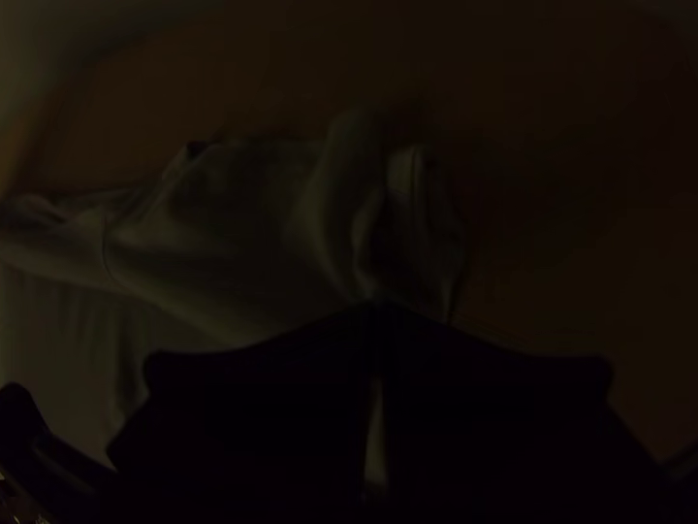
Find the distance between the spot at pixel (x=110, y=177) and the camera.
about 9.0 inches
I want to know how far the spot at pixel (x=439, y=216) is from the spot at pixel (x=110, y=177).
about 10.6 inches
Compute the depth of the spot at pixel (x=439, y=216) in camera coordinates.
about 6.0 inches
